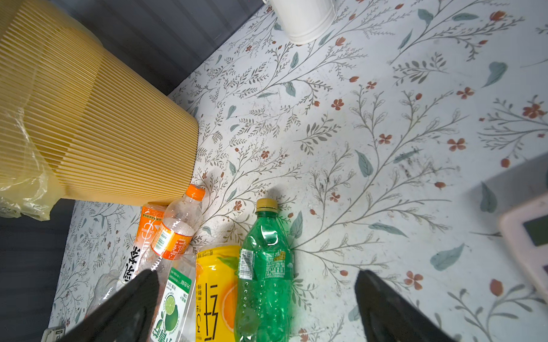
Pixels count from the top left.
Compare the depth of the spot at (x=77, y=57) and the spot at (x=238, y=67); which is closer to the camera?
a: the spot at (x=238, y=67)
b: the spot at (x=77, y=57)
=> b
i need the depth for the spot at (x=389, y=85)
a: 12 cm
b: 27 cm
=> b
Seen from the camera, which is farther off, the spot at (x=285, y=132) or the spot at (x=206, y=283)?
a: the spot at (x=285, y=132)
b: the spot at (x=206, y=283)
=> a
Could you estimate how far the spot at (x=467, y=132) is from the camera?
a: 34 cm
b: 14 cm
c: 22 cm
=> c
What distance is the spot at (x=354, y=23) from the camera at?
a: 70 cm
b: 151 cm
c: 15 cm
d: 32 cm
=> d
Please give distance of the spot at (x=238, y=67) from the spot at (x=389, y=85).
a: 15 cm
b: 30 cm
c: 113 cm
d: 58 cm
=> b
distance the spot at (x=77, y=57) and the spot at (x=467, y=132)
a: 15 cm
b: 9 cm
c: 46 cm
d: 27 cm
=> c
